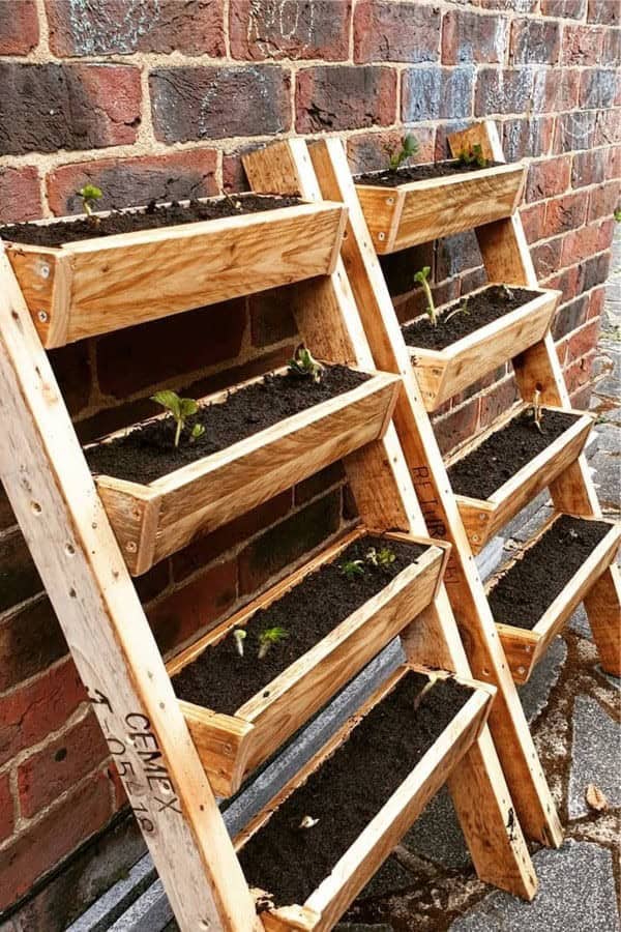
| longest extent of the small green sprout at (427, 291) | 0.07 m |
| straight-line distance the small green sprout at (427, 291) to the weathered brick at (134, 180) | 0.46 m |
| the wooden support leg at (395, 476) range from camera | 1.62 m |
